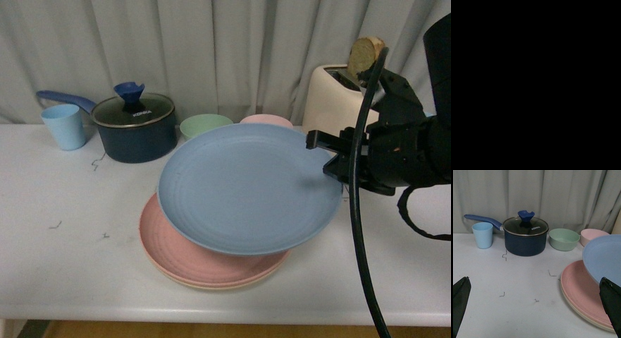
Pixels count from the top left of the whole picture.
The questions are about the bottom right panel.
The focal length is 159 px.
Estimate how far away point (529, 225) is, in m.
0.57
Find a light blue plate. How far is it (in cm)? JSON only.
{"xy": [618, 260], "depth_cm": 39.6}
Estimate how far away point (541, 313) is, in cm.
37.1
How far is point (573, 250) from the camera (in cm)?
61.4
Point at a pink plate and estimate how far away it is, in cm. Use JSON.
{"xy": [581, 292], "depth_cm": 41.6}
